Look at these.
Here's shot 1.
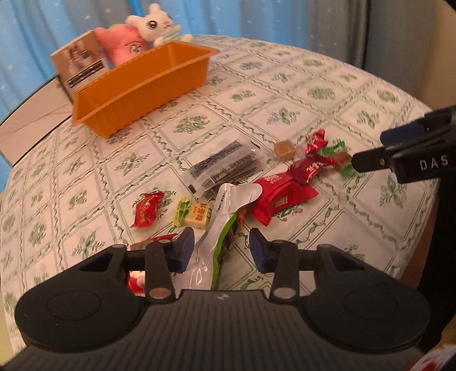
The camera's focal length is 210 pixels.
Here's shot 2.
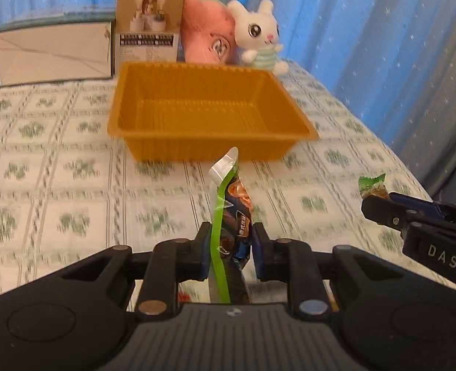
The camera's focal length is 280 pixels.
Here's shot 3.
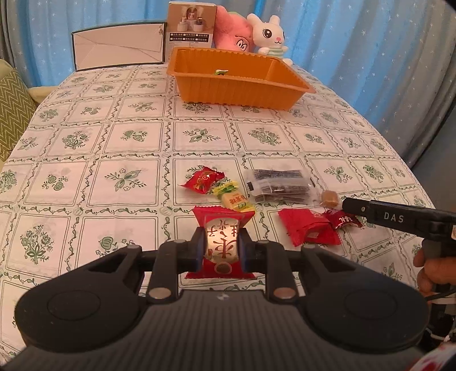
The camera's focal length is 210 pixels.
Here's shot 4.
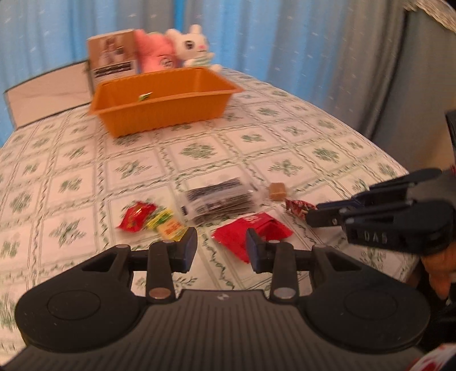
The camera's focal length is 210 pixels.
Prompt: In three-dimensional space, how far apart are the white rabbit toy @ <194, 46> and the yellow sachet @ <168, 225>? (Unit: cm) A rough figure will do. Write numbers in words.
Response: fifty-four centimetres

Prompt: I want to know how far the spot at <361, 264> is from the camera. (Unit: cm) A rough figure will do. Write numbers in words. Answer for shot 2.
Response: eight centimetres

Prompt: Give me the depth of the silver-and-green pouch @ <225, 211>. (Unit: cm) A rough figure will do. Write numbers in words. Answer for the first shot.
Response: eighteen centimetres

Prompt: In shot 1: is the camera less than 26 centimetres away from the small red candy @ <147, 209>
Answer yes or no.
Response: yes

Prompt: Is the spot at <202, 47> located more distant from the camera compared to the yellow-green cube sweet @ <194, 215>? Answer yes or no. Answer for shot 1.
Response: yes

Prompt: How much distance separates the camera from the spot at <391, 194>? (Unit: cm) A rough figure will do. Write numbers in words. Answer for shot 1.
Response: eighteen centimetres

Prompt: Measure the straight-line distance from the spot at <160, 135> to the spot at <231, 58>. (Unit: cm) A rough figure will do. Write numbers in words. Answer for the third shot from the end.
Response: thirty-seven centimetres

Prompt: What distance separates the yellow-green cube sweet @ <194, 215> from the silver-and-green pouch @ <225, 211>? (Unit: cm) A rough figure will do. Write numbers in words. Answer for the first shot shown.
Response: four centimetres

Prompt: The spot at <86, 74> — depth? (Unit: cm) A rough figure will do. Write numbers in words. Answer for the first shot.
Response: forty-four centimetres

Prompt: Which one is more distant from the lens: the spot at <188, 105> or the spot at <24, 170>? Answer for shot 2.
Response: the spot at <188, 105>

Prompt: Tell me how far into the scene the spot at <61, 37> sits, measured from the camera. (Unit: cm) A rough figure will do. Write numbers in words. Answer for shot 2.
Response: forty centimetres

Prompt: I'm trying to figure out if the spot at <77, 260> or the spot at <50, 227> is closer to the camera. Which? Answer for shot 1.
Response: the spot at <77, 260>

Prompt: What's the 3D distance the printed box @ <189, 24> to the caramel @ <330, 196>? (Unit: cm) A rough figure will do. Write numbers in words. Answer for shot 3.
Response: fifty-five centimetres

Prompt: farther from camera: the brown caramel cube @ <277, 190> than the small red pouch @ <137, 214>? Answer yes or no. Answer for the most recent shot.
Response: yes

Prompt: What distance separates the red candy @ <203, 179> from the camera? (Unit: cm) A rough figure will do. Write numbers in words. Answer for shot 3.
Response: twenty-three centimetres

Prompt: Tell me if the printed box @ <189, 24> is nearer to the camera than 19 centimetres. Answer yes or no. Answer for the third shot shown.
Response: no

